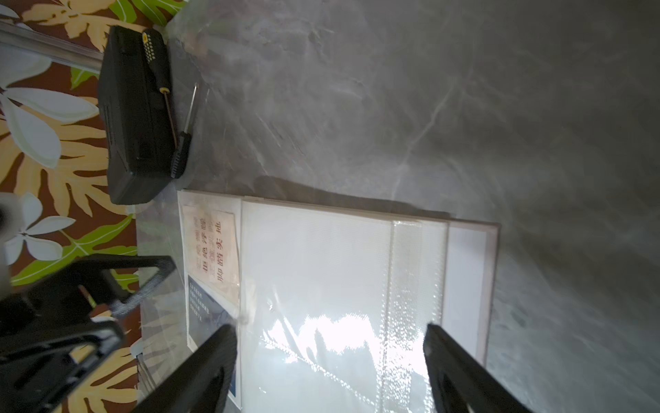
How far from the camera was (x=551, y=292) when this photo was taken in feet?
0.34

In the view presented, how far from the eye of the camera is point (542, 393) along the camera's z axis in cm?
10.9

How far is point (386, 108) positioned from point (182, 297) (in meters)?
0.45

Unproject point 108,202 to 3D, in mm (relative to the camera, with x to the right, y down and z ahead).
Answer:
(-569, -8, 595)

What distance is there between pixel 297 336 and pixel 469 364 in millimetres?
161

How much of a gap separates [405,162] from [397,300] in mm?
79

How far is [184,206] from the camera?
375 mm

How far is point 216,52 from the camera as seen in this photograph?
0.934ft

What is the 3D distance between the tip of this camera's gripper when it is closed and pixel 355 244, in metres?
0.07

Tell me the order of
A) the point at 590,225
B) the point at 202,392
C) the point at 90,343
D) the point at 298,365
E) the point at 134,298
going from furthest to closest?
1. the point at 134,298
2. the point at 298,365
3. the point at 90,343
4. the point at 590,225
5. the point at 202,392

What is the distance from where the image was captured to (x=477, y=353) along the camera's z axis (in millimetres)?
124

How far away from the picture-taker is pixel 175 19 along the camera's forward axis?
358 millimetres

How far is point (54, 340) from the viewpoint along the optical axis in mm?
133

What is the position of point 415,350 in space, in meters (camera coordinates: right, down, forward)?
(0.053, 0.083, 0.141)

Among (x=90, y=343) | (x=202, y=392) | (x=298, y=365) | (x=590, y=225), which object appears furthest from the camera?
(x=298, y=365)

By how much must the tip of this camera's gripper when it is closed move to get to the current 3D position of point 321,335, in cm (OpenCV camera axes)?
(-0.6, 4.5, 8.8)

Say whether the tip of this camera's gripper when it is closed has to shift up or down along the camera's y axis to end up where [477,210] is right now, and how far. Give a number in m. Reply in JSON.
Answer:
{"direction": "up", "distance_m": 0.048}

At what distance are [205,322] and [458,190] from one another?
38.3 cm

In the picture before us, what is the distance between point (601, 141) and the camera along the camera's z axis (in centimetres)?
9.3

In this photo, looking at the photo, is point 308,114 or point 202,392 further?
point 308,114

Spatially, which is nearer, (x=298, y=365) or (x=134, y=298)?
(x=298, y=365)

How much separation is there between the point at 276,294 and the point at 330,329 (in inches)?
2.60

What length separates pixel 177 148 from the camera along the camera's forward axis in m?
0.35

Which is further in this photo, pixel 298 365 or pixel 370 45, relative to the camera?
pixel 298 365

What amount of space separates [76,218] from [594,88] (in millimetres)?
851

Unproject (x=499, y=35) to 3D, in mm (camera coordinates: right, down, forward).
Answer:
(83, -77, 112)

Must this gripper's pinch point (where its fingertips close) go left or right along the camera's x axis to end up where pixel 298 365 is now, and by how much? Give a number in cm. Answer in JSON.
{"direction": "left", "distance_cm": 2.7}
